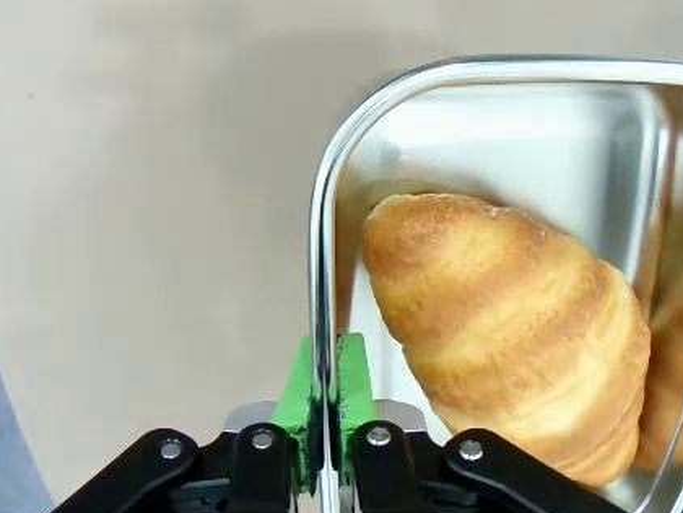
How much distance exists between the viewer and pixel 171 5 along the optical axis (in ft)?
0.961

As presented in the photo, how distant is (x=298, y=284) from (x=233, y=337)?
5.4 centimetres

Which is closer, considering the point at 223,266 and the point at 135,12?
the point at 135,12

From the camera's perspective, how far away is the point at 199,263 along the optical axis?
13.39 inches

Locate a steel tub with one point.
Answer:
(526, 132)

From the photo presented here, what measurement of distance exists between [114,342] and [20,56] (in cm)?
18.6

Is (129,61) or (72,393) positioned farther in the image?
(72,393)

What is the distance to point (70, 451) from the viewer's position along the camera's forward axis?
1.253 ft

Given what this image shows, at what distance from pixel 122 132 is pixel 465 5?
0.672 ft

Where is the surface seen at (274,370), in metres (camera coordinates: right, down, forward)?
(-0.042, 0.072, 0.364)

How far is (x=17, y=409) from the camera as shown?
0.371 metres

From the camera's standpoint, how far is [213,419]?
37.5 centimetres

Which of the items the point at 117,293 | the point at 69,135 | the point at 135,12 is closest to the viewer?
the point at 135,12

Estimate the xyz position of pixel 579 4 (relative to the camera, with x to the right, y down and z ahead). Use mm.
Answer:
(137, -143, 298)

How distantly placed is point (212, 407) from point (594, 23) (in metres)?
0.336

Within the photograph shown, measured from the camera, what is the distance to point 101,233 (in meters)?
0.333

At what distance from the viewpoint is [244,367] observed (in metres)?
0.363

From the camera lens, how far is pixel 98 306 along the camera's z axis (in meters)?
0.347
